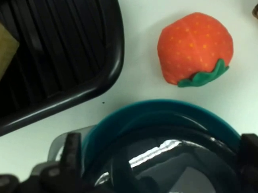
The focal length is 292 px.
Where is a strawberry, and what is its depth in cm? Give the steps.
Location: (194, 51)
Endpoints: (160, 67), (229, 33)
Apparent size = √((229 - 160)² + (67 - 33)²) = 77 px
True size ≈ 5.4 cm
Depth = focal length · true size / apparent size = 292 · 5.4 / 77 = 20.5 cm
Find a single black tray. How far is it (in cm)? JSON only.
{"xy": [53, 28], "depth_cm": 27.4}
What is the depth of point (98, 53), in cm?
26.3
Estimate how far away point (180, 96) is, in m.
0.251
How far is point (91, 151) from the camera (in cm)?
17.9
